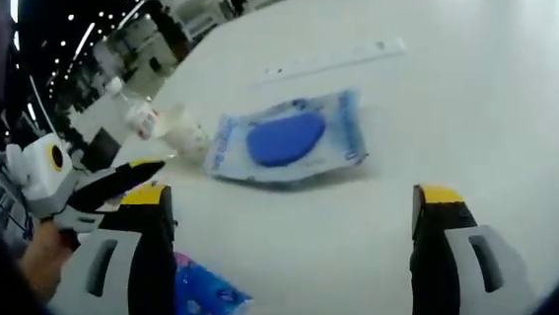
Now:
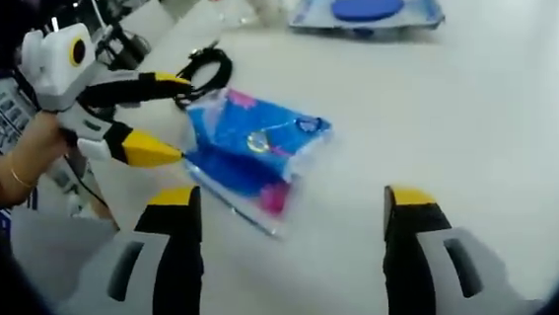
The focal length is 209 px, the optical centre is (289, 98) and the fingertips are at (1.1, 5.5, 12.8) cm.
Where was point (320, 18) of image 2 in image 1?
[237, 160]
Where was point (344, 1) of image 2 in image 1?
[262, 129]
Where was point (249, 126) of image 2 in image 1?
[187, 293]
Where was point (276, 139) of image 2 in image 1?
[206, 307]
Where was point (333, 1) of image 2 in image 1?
[251, 130]
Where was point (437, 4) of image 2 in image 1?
[359, 132]
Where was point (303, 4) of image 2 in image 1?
[219, 141]
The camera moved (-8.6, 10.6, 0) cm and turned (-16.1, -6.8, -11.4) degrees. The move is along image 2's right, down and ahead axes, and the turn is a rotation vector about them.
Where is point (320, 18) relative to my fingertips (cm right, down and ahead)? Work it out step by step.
In image 1: (237, 160)
Lens distortion: too large to triangulate
Estimated depth ~ 27.9 cm
Right of the camera ~ 4.4 cm
Down from the camera ~ -11.3 cm
From the fingertips = (right, down, depth) - fingertips = (4.4, -11.3, 27.9) - (1.1, 5.5, 12.8) = (3.3, -16.8, 15.1) cm
Would the fingertips close on that exact spot? no
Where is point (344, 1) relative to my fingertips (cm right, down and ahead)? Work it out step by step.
In image 1: (262, 129)
Lens distortion: too large to triangulate
Estimated depth ~ 28.0 cm
Right of the camera ~ 8.1 cm
Down from the camera ~ -14.3 cm
From the fingertips = (right, down, depth) - fingertips = (8.1, -14.3, 28.0) - (1.1, 5.5, 12.8) = (7.0, -19.8, 15.2) cm
Would the fingertips close on that exact spot? no
